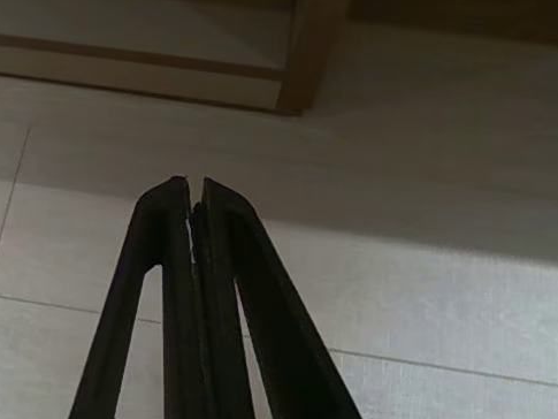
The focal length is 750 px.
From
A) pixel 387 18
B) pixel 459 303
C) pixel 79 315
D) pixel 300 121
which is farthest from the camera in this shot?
pixel 387 18

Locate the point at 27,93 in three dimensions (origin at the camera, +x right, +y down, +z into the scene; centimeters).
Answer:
(-27.7, -12.9, 79.3)

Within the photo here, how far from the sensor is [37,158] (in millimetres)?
762

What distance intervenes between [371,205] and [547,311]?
0.192 metres

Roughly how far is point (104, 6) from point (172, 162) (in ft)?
0.586

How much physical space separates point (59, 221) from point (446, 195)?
39.8cm

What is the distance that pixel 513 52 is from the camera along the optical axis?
90.5 cm

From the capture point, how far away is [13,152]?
76.1 centimetres

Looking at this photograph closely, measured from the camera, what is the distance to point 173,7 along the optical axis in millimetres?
778

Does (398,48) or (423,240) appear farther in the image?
(398,48)

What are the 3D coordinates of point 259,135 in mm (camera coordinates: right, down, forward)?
(-24, -80, 815)

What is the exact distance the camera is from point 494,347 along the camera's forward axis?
2.476ft

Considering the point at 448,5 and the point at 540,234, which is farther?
the point at 448,5

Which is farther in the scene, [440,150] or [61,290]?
[440,150]

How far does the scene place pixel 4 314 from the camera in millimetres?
686

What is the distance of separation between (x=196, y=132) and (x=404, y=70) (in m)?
0.244

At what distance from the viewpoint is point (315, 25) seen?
2.306 ft

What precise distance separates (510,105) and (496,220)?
5.53 inches

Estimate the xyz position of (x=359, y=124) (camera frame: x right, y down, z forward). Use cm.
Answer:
(8.1, -9.1, 83.8)

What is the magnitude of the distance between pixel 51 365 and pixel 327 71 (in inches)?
17.17

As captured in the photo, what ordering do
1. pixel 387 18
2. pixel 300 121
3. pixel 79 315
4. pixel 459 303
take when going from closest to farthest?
1. pixel 79 315
2. pixel 459 303
3. pixel 300 121
4. pixel 387 18

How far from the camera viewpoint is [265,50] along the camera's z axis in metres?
0.770

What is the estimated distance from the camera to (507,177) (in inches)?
32.91
